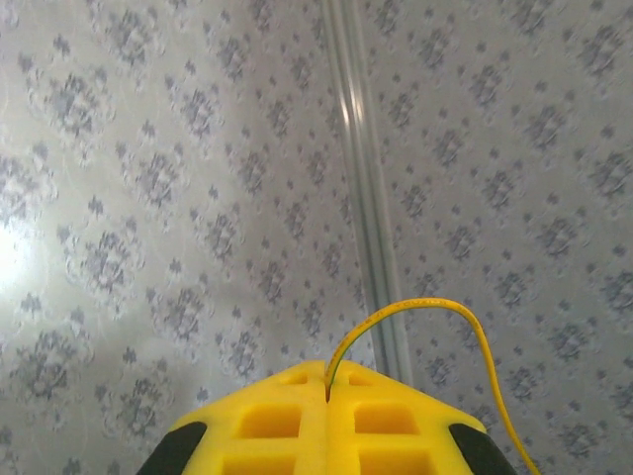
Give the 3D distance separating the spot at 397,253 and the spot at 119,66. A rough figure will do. 0.43 m.
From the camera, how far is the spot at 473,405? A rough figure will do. 0.56 m.
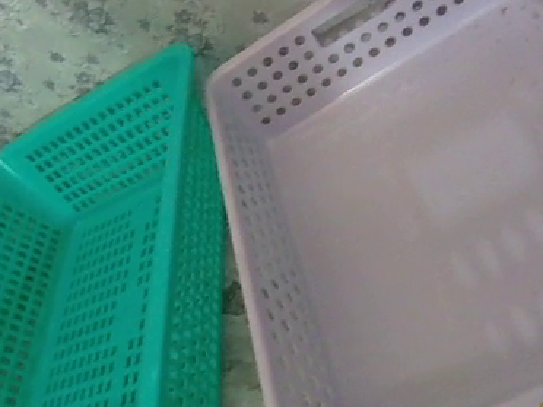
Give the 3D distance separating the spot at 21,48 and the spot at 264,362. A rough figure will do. 0.38 m.
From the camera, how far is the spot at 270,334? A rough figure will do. 0.29 m.
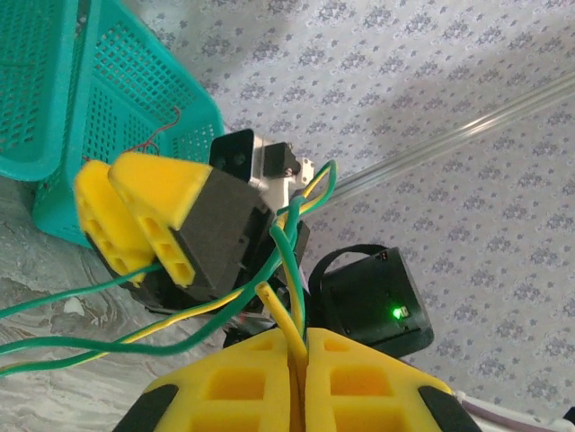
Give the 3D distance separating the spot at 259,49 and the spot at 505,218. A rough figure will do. 0.66 m.
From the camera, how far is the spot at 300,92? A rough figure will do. 0.71 m.
